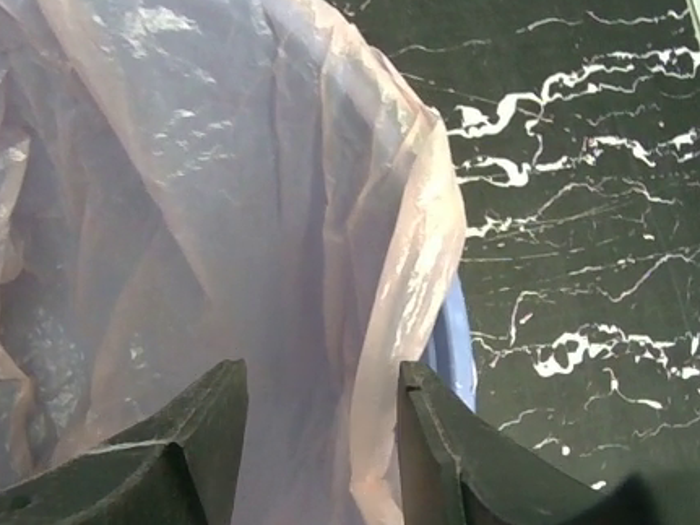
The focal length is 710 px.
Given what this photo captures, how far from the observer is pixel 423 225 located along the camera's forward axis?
160mm

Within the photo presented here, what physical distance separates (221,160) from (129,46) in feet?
0.122

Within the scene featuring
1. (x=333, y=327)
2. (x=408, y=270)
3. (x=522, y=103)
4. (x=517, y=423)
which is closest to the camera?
(x=408, y=270)

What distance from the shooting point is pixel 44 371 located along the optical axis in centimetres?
36.0

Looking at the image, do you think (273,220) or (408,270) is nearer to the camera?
(408,270)

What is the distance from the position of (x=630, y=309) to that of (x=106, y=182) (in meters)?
0.363

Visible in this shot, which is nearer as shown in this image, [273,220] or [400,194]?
[400,194]

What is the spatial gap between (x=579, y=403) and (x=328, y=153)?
1.165ft

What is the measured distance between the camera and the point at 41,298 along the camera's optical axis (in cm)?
34.4

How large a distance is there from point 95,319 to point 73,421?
0.060 meters

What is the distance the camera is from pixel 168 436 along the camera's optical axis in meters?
0.097

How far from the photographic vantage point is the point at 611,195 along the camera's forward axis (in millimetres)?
500

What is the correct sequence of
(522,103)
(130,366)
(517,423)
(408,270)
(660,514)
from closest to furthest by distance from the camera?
(660,514), (408,270), (130,366), (517,423), (522,103)

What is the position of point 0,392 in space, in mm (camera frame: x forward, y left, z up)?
(354, 177, -66)

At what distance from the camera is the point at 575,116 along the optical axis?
505 mm

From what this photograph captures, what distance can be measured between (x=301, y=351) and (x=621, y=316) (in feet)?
1.138

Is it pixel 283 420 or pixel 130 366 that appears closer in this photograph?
pixel 283 420

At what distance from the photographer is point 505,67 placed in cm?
49.9

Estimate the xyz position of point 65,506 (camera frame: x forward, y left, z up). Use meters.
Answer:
(0.072, 0.029, -0.025)

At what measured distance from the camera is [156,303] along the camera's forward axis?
0.987 feet

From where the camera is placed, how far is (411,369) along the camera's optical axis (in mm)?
132

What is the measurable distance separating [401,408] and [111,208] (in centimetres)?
20.9

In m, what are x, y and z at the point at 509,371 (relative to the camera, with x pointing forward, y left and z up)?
(0.462, -0.105, -0.072)
